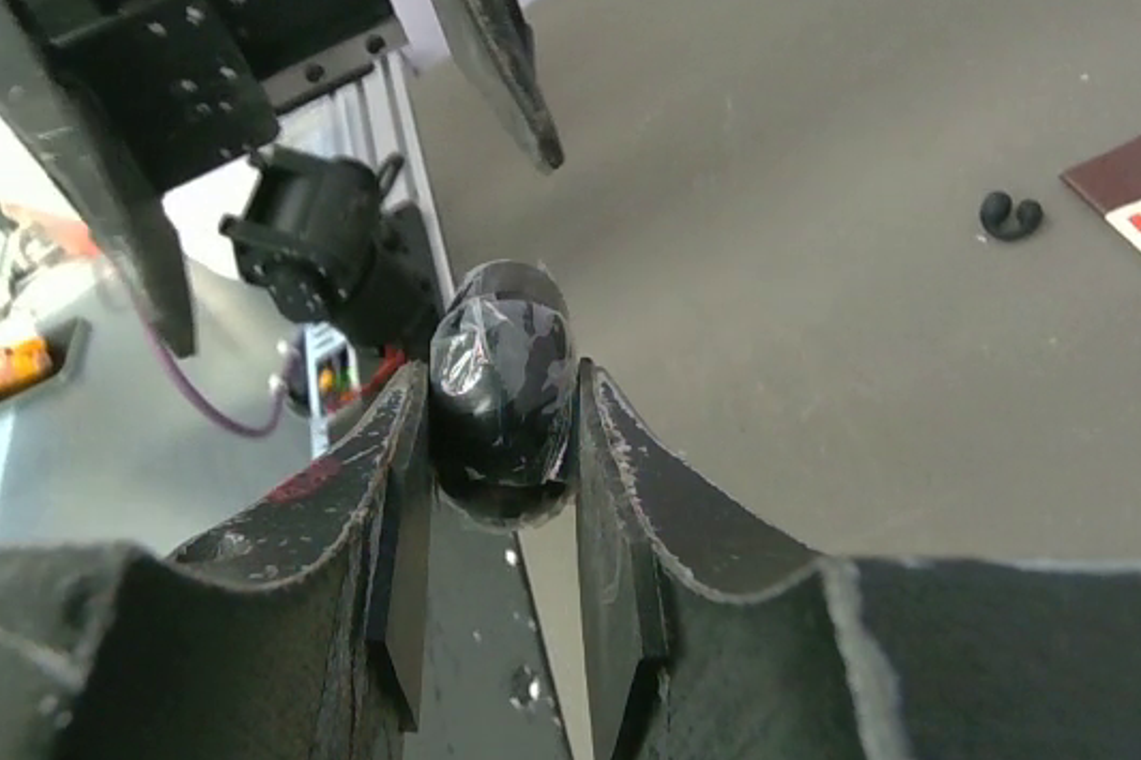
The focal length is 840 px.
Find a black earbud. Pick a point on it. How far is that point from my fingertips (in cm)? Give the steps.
Where the fingertips would meet: at (511, 384), depth ≈ 14.9 cm
Black earbud: at (1007, 225), depth ≈ 41.1 cm
Forward = object depth - fingertip depth = 41.1 - 14.9 = 26.2 cm
Right of the fingertips ≈ 23.8 cm
Down from the fingertips ≈ -4.2 cm
Straight-line distance = √(forward² + right² + down²) = √(26.2² + 23.8² + (-4.2)²) = 35.6 cm
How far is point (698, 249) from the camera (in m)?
0.50
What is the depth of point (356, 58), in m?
0.25
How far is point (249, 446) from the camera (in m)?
0.60
